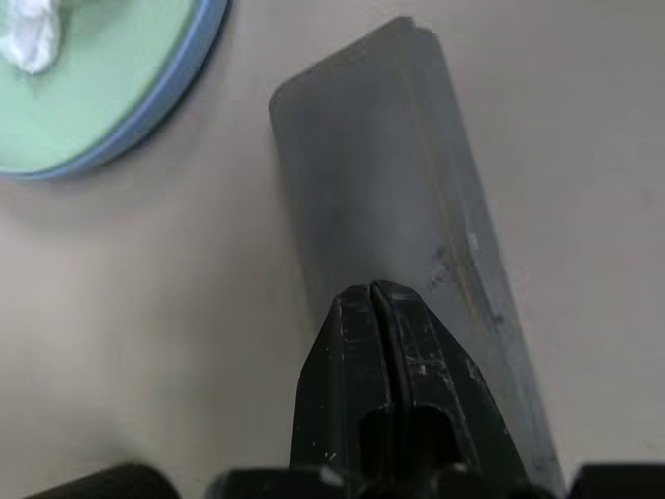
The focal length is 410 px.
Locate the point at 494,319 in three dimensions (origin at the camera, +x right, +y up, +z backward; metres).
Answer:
(0.039, -0.016, -0.098)

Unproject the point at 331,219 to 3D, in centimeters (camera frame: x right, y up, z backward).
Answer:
(0.0, 0.9, -11.3)

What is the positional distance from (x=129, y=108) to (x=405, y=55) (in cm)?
11.4

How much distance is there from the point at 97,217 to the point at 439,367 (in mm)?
178

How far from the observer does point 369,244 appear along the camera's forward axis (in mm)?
107

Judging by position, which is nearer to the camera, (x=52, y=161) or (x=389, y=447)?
(x=389, y=447)

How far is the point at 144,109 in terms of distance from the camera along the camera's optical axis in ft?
0.53

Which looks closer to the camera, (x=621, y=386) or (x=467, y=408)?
(x=467, y=408)

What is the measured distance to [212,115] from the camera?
0.16 m

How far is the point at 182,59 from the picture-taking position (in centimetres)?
15.4

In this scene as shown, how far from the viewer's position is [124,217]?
0.593ft

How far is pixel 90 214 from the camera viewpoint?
0.621 ft

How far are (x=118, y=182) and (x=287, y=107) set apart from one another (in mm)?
101

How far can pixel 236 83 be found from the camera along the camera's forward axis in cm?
16.0

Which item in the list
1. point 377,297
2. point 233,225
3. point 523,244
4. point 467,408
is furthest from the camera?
point 233,225

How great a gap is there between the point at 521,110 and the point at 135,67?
14.5cm

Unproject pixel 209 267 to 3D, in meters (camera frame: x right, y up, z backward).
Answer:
(-0.048, -0.006, -0.161)

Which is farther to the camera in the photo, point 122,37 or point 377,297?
point 122,37

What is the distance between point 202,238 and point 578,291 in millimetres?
130

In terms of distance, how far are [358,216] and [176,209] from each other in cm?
9.4

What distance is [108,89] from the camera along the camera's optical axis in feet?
0.56

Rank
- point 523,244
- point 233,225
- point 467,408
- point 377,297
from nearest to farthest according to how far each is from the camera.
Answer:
point 467,408
point 377,297
point 523,244
point 233,225

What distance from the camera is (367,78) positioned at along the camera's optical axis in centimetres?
11.0
